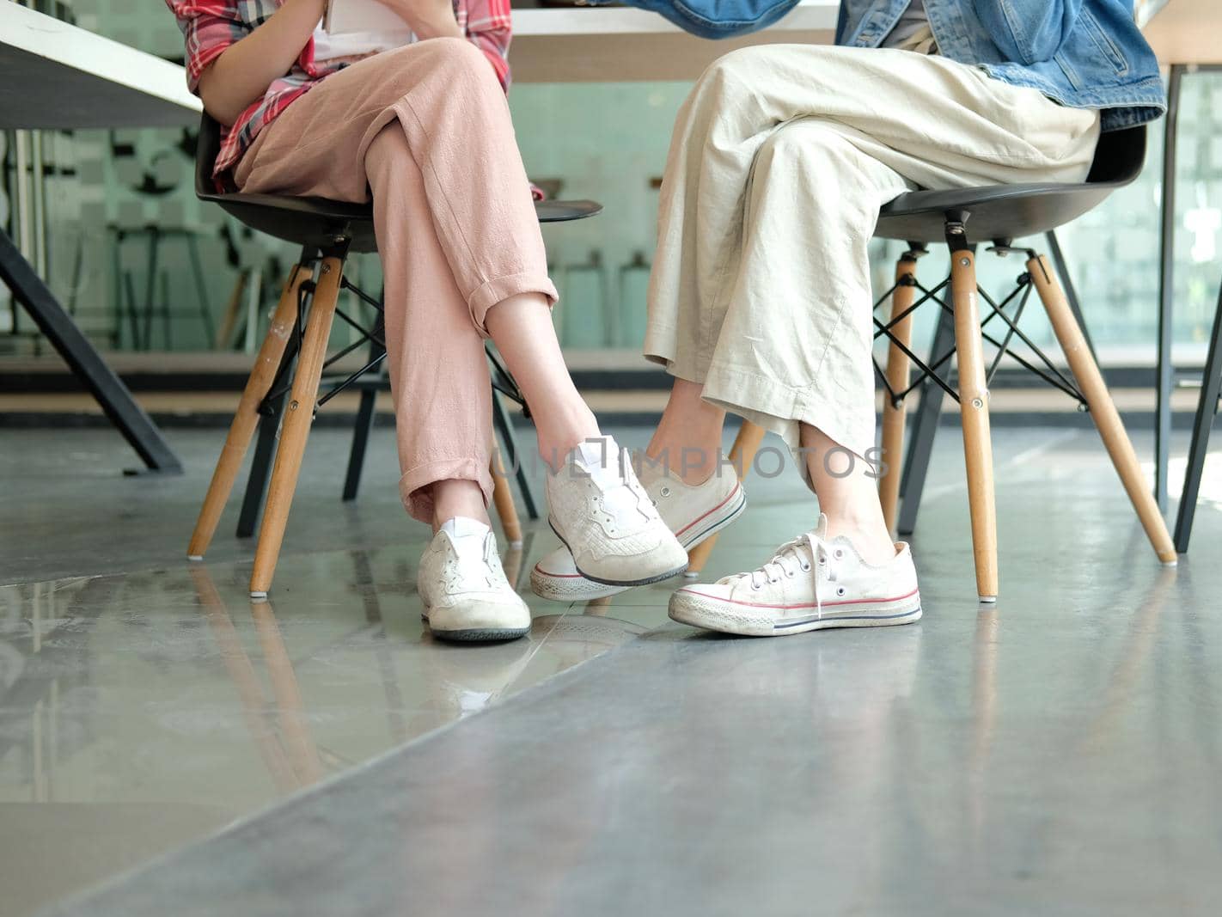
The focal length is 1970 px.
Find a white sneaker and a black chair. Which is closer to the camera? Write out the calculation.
White sneaker: at (806, 590), depth ≈ 189.2 cm
Black chair: at (311, 362), depth ≈ 213.4 cm
Comparison: 189.2 < 213.4
Answer: white sneaker
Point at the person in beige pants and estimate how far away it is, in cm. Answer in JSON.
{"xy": [810, 284], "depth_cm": 191.8}
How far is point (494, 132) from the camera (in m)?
1.922
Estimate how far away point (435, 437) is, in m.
1.906
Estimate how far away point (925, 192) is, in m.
2.043
